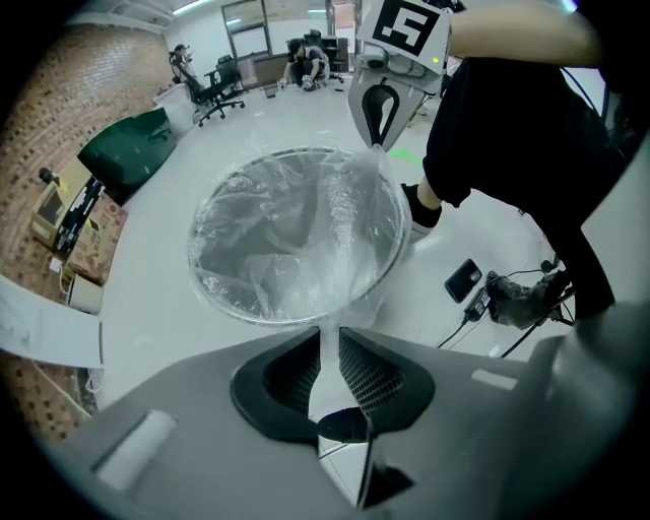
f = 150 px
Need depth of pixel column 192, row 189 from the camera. ~66.6 cm
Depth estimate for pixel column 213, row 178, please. ~68.5 cm
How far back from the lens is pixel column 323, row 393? ~30.4 cm
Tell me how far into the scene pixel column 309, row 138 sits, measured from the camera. ~79.7 cm
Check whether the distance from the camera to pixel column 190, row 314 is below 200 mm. No
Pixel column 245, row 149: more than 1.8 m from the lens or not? No
